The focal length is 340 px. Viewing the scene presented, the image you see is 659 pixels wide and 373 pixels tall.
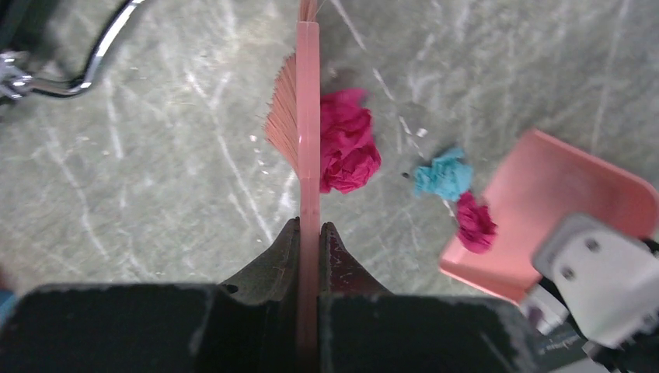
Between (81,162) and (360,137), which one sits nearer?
(360,137)

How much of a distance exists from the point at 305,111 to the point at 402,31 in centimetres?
13.8

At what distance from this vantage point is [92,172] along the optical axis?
25.7 centimetres

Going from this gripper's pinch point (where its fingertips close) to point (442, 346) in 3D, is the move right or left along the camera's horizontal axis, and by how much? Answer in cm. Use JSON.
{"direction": "right", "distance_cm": 1.7}

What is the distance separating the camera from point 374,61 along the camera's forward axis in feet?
0.76

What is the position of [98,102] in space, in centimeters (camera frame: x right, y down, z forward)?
(-16.1, -6.0, 23.2)

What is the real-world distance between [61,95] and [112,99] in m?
0.03

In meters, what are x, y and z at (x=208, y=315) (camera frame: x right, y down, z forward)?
(-0.015, 0.016, 0.041)

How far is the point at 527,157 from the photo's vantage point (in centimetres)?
27.3

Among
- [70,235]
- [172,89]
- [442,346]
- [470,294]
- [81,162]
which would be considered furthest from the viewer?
[470,294]

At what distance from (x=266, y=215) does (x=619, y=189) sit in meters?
0.30

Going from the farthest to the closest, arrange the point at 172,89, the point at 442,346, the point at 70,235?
1. the point at 70,235
2. the point at 172,89
3. the point at 442,346

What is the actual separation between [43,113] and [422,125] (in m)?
0.27

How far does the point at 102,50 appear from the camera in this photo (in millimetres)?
210

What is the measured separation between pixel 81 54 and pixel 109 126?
4.9 centimetres

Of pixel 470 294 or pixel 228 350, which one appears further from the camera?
pixel 470 294

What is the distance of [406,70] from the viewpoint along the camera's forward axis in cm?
23.4

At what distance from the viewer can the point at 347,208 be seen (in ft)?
0.94

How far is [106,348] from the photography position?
0.03 meters

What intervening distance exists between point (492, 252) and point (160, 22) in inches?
13.00

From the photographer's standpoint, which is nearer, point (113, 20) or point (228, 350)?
point (228, 350)

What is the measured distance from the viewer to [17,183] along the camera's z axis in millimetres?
257

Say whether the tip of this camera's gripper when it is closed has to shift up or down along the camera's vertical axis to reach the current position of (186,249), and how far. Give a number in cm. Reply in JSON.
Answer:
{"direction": "down", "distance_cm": 3.6}

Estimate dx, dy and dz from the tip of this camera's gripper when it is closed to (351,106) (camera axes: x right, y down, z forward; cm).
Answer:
(2.2, -7.3, 7.9)

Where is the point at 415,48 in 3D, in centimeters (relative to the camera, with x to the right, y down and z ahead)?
(5.9, -9.5, 22.8)

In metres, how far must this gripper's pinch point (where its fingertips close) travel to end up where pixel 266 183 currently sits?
0.13

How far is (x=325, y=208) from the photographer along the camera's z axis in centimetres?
28.5
